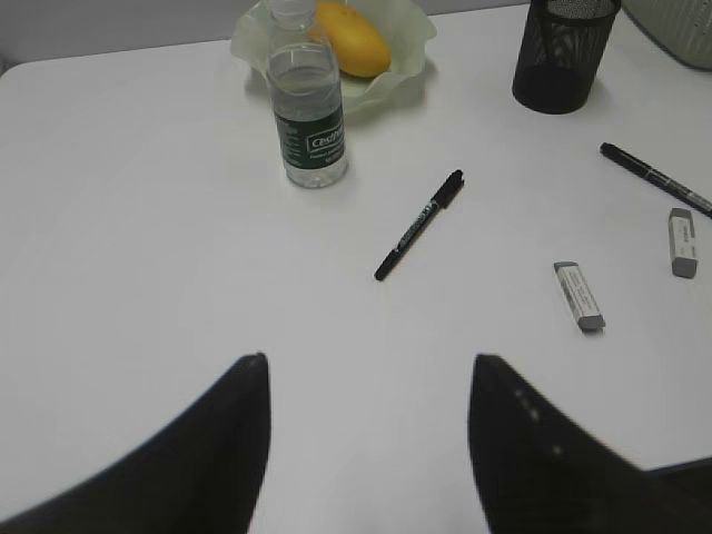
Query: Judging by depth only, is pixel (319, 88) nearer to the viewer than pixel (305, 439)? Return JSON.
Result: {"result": false}
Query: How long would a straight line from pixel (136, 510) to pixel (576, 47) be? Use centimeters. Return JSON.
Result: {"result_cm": 55.2}
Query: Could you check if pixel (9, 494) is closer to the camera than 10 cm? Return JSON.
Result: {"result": false}
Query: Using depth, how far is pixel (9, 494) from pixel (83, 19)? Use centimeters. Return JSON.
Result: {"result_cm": 51.8}
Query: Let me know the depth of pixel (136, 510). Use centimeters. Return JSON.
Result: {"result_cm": 6.5}
